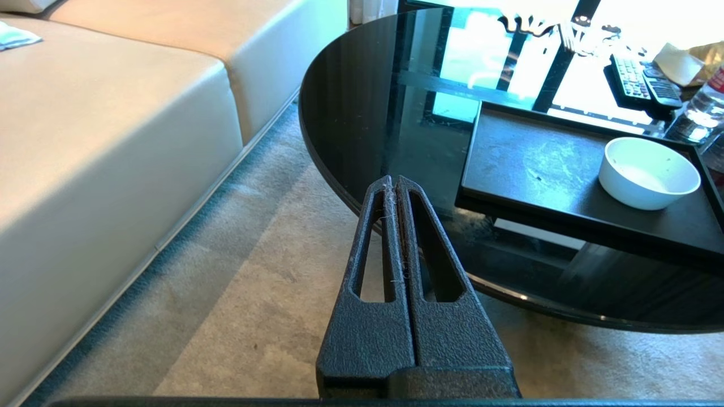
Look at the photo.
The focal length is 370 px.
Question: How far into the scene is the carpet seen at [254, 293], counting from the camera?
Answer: 0.896 meters

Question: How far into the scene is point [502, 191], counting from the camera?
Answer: 0.526 meters

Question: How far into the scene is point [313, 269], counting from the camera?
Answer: 0.948 meters

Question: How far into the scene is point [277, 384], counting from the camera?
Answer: 0.753 meters

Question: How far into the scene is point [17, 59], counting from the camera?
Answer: 0.775 meters

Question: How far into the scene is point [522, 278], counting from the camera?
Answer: 0.430 meters

